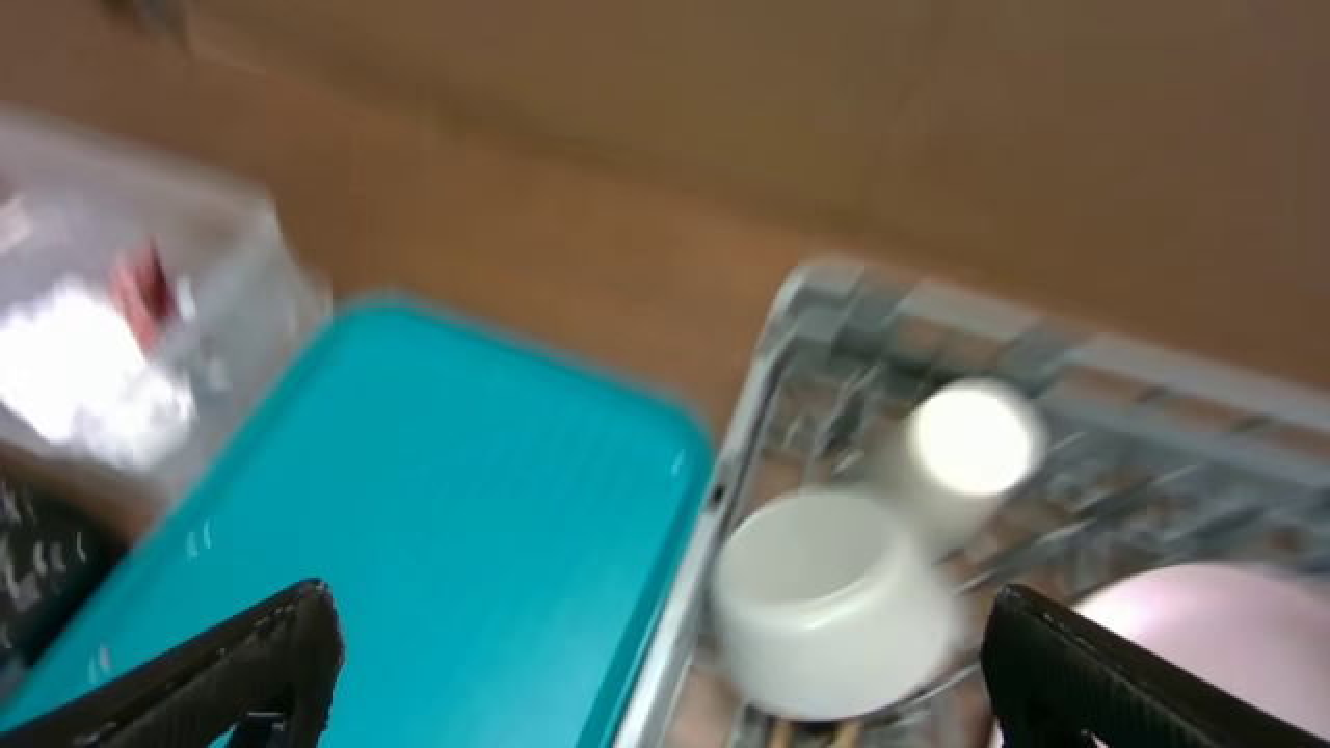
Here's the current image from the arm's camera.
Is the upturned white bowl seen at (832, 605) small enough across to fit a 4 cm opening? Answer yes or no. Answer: no
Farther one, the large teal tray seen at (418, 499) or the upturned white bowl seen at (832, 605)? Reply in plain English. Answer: Ranking the large teal tray seen at (418, 499) and the upturned white bowl seen at (832, 605) by depth, the farther comes out as the large teal tray.
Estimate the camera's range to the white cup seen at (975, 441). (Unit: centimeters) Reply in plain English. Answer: The camera is separated from the white cup seen at (975, 441) by 32.1 cm.
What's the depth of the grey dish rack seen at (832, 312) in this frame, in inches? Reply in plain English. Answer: The camera sees the grey dish rack seen at (832, 312) at a depth of 16.2 in.
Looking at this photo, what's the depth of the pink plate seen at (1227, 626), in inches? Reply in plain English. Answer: From the lens, the pink plate seen at (1227, 626) is about 10.7 in away.
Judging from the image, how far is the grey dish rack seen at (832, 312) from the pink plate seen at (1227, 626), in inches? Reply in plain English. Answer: The estimated distance from the pink plate seen at (1227, 626) to the grey dish rack seen at (832, 312) is 9.2 in.
